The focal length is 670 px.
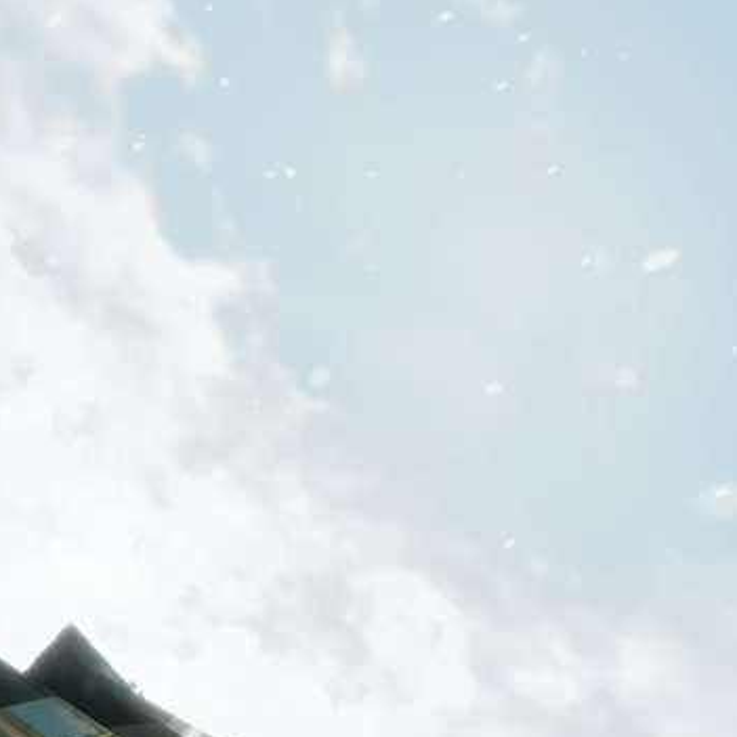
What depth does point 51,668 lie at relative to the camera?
9.99 m

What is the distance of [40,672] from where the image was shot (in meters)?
9.90

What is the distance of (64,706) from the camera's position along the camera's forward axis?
7.60 meters

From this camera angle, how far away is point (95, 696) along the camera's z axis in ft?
31.6

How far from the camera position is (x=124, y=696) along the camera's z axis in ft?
33.0

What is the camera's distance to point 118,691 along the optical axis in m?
10.2
